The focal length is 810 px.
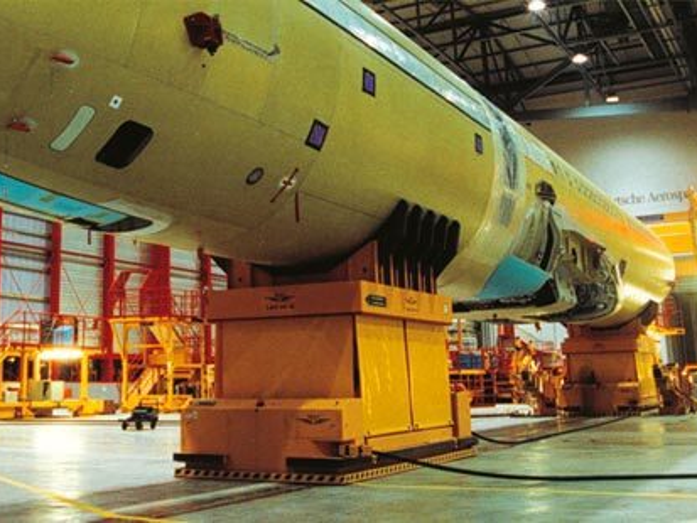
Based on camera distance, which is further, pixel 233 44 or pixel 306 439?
pixel 306 439

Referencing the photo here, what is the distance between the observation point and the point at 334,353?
637 cm

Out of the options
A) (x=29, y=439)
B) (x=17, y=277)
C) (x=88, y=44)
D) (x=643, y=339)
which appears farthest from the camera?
(x=17, y=277)

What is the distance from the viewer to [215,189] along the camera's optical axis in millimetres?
5057

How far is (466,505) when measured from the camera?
191 inches

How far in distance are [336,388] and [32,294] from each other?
3148 centimetres

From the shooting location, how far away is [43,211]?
4.72 meters

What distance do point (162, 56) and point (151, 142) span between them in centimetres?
51

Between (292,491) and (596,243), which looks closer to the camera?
(292,491)

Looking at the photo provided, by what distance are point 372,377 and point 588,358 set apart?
35.4ft

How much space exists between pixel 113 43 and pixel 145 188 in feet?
3.57

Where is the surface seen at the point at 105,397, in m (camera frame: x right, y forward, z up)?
(-9.84, 31.83, -5.53)

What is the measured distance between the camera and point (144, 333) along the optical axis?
30.8 meters

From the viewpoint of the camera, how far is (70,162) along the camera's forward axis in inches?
165

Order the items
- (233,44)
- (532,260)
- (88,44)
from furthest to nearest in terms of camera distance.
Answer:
(532,260) → (233,44) → (88,44)

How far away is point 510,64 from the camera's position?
3041 centimetres

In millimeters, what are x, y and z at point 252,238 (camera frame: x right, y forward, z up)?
(-712, 5923, 168)

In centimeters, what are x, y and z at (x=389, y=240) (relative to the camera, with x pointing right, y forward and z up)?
(32, 674, 17)

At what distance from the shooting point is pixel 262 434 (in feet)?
20.1

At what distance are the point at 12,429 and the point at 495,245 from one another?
1075 centimetres

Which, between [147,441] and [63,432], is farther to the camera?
[63,432]

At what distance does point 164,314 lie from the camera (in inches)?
1004

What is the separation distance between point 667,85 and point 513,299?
25.5 m
